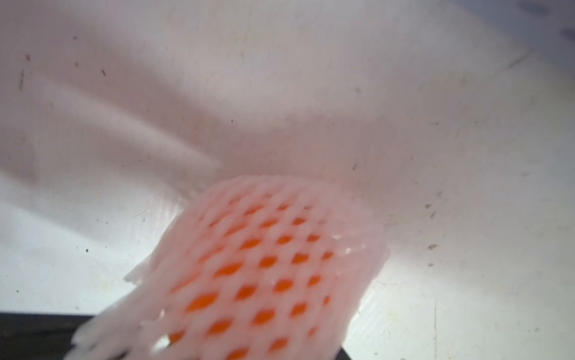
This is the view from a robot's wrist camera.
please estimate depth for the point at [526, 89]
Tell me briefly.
From the viewpoint of this photo, the point at [526, 89] is 113mm away.
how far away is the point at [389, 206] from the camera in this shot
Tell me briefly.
From the viewpoint of this photo, the point at [389, 206] is 126mm away.
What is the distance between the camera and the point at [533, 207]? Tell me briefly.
From the viewpoint of this photo, the point at [533, 207] is 126mm away.
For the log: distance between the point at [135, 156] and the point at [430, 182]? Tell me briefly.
The vector from the point at [135, 156] to the point at [430, 182] has a length of 142mm.
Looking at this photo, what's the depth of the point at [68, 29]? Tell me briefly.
The distance between the lens and the point at [68, 29] is 105mm.
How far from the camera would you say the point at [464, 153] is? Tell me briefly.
Measured from the camera, the point at [464, 153] is 120mm away.
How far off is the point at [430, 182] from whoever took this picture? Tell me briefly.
The point at [430, 182] sits 123mm from the camera.
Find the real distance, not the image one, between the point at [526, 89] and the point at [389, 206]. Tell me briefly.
The distance separating the point at [526, 89] and the point at [389, 206] is roughly 64mm.
